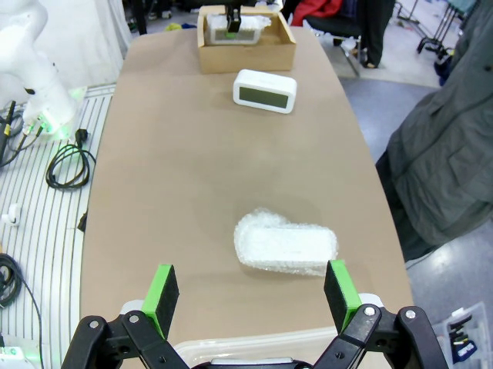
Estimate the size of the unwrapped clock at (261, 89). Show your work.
Actual size: about 13.5 cm
Edge pixels: (234, 84), (295, 97)
Size in the image = sqrt((295 - 234)^2 + (97 - 84)^2) = 62 px
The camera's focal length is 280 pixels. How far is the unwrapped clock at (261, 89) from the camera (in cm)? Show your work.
Distance from the camera = focal length * actual size / size in the image = 280 * 13.5 / 62 = 61.0 cm
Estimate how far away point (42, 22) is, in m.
0.487
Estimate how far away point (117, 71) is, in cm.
183.0
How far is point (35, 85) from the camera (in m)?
0.591
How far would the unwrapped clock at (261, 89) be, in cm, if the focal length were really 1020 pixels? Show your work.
Distance from the camera = focal length * actual size / size in the image = 1020 * 13.5 / 62 = 222.1 cm
